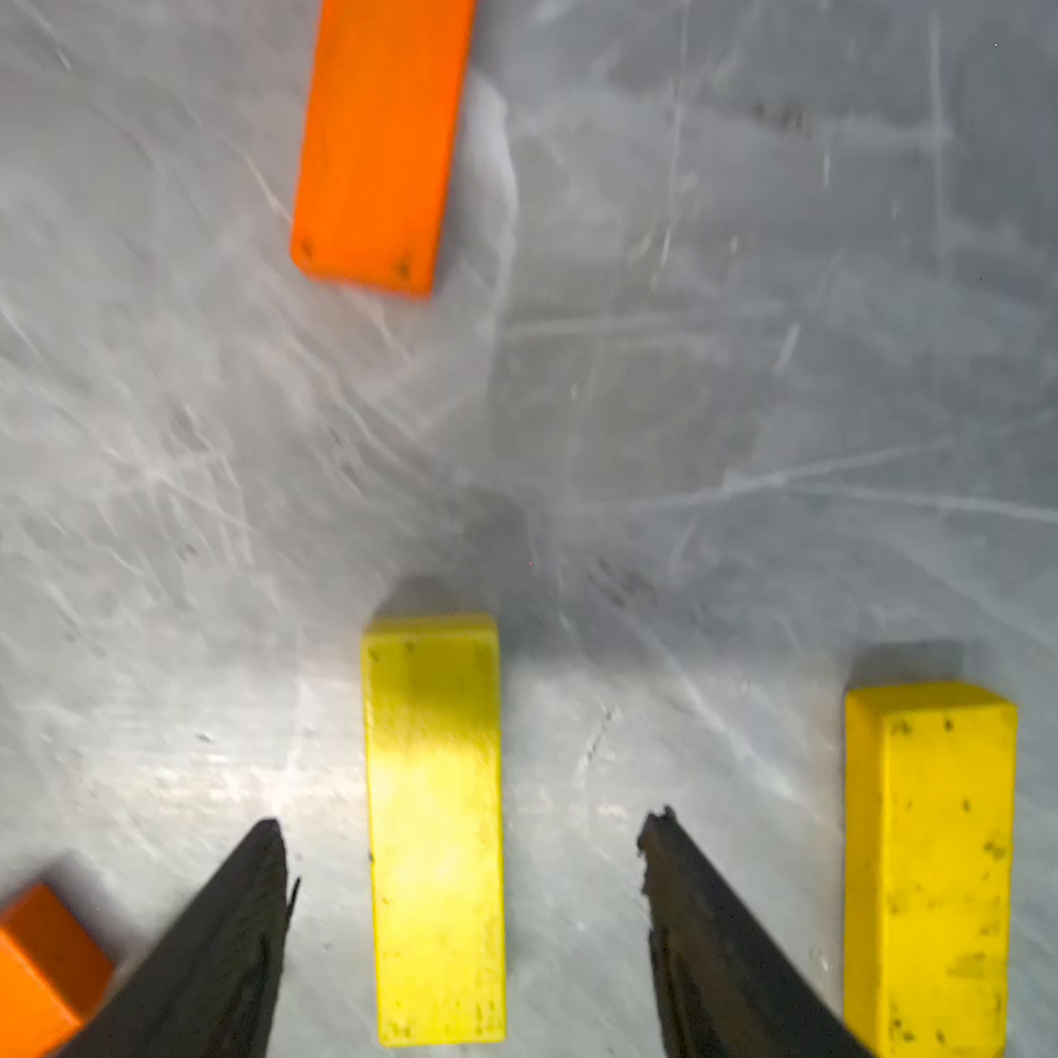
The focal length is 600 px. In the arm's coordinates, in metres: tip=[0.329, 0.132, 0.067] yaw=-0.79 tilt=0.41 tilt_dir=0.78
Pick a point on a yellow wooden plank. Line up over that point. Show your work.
Yellow wooden plank: at (434, 722)
Where the gripper would land: (472, 756)
Error right in the image ≈ -0.008 m
Error up in the image ≈ 0.008 m
Image right, in the arm's axes = (cos(yaw), sin(yaw)) = (cos(-0.79), sin(-0.79)) = (0.704, -0.710)
Image up, in the arm's axes = (-sin(yaw), cos(yaw)) = (0.710, 0.704)
Move = error right × image right + error up × image up = -0.008 × (0.704, -0.710) + 0.008 × (0.710, 0.704) = (0.000, 0.011) m
Goal = tip + move = (0.329, 0.132) + (0.000, 0.011) = (0.329, 0.143) m
Length of the move = √(0.000² + 0.011²) = 0.011 m
Already lined up (within 0.02 m)? 0.011 < 0.02, so yes
